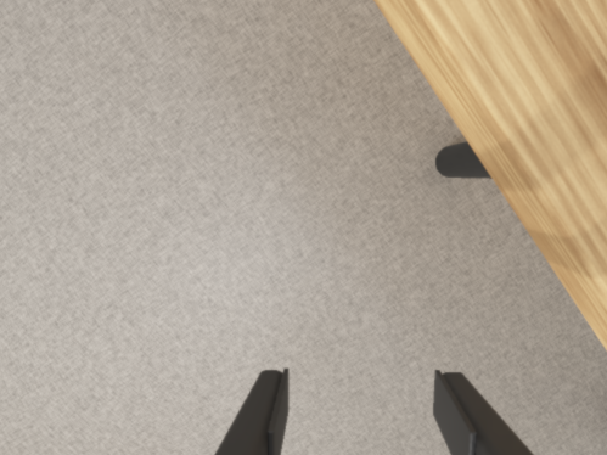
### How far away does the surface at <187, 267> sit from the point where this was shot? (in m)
1.103m

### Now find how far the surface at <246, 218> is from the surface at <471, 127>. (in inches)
38.2in

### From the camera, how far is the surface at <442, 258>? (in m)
1.049m

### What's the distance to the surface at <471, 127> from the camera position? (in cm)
12.7cm

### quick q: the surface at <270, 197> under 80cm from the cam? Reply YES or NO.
NO

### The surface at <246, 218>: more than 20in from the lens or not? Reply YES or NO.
YES

